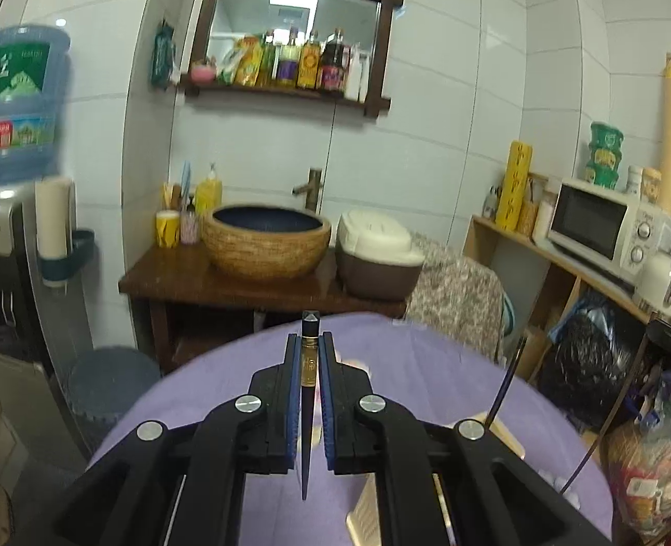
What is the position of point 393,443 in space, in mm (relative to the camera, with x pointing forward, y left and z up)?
(66, -14, -39)

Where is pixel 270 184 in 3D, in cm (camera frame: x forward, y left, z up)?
(113.6, 24.1, 33.0)

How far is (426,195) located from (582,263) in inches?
27.54

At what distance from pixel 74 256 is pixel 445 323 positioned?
100.1 centimetres

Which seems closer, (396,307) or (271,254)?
(271,254)

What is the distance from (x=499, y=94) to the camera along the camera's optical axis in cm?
114.4

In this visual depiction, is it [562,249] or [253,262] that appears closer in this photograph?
[253,262]

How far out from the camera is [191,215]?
0.976m

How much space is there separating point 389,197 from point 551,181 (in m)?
0.696

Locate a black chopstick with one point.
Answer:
(307,412)

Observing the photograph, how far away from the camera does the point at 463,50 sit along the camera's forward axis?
1.038 meters

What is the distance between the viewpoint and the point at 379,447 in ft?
0.231

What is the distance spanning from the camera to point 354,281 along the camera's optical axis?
0.837m

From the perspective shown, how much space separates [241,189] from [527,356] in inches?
51.32

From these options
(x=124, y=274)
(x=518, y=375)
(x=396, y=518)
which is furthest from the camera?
(x=518, y=375)

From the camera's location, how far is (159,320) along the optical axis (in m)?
0.784

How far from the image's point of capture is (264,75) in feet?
2.964

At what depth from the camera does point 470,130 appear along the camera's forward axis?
1192 mm
